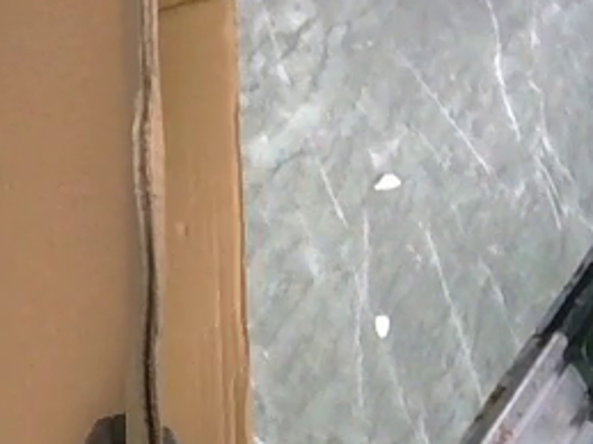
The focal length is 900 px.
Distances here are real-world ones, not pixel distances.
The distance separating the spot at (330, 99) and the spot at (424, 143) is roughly 61 mm.
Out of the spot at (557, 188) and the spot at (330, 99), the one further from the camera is the spot at (557, 188).
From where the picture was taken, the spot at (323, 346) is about 412 mm away.
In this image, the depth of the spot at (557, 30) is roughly 564 mm.
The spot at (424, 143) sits 478 mm from the camera.
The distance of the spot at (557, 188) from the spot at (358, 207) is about 148 mm.
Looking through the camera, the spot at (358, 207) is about 442 mm away.
